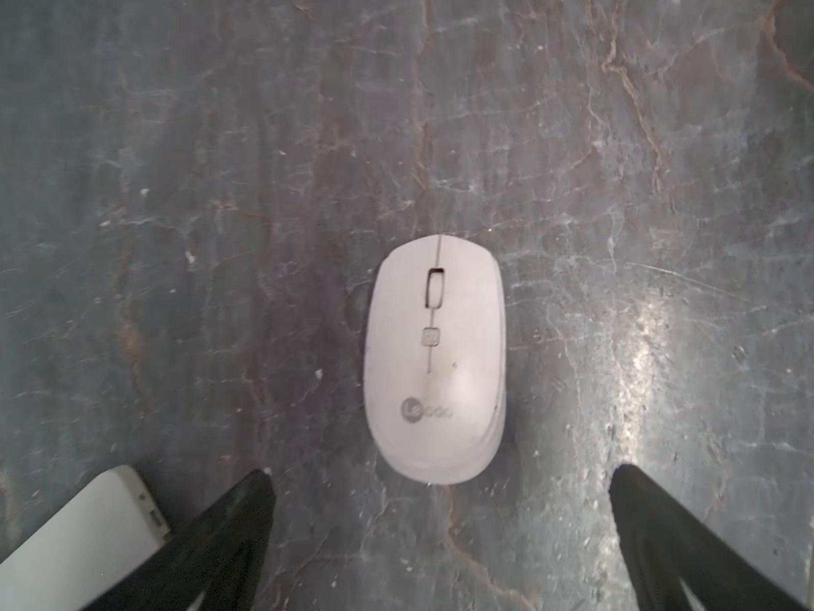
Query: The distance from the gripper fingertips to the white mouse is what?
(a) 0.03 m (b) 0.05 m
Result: (b) 0.05 m
